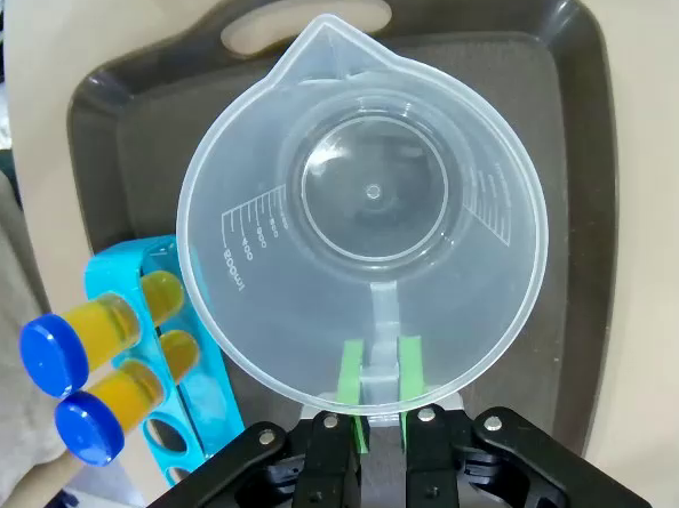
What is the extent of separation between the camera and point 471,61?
0.185 m

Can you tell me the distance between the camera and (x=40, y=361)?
0.132m

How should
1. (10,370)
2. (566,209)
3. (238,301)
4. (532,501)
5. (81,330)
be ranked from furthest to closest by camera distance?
(10,370) > (566,209) > (81,330) > (238,301) > (532,501)

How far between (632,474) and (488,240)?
0.988ft

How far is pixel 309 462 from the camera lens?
0.088 metres

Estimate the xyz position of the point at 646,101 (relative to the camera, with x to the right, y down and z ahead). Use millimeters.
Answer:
(172, -87, 177)

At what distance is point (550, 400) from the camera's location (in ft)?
0.767

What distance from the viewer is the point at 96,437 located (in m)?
0.140

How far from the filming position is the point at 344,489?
0.081 metres

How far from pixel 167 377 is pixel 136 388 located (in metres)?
0.019

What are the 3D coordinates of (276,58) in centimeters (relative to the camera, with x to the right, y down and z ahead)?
(-3.3, -10.1, 19.7)

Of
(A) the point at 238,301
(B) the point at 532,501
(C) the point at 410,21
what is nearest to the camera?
(B) the point at 532,501

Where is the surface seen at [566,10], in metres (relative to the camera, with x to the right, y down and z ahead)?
(0.106, -0.115, 0.151)

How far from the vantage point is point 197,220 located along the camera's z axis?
10.3 centimetres

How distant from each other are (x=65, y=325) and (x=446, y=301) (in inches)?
5.80

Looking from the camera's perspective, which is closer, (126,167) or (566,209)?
(566,209)

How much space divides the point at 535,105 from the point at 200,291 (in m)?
0.180

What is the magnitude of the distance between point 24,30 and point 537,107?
0.346 metres

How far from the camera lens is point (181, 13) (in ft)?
0.648

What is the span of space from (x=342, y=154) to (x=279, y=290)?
0.273 ft

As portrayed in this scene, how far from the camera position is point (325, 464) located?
0.087 m

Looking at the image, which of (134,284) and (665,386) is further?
(665,386)

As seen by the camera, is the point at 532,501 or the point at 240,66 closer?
the point at 532,501
